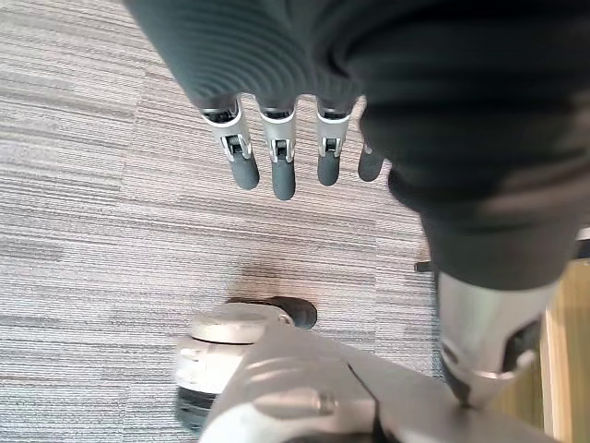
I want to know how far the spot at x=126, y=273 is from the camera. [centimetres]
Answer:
50.6 centimetres
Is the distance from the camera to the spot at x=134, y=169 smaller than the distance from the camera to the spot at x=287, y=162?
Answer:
No
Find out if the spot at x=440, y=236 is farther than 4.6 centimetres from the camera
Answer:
Yes
